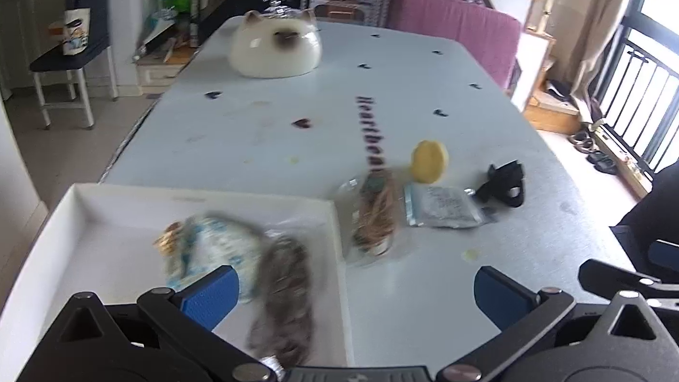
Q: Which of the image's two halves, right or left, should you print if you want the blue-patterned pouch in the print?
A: left
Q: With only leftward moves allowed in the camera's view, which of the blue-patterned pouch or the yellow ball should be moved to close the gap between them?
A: the yellow ball
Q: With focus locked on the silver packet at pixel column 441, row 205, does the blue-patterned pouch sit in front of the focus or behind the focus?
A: in front of the focus
